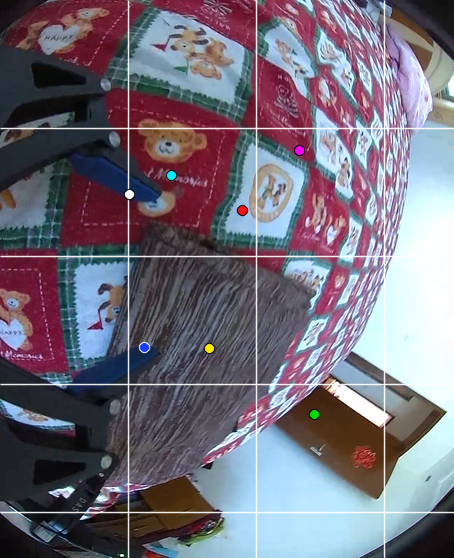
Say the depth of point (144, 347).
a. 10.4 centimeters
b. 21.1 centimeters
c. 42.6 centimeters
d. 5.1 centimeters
a
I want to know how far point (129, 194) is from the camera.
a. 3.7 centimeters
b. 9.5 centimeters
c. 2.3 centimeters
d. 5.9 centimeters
b
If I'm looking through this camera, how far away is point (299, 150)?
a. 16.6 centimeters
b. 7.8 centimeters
a
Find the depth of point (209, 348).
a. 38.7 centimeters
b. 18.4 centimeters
b
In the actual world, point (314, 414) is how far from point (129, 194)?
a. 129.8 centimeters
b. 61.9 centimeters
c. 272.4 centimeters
c
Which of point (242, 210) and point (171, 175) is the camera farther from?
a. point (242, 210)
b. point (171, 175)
a
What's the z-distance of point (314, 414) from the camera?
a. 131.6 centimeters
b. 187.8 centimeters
b
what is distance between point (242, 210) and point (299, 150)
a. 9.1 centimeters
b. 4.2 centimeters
a
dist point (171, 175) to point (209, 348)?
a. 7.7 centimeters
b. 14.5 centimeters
b
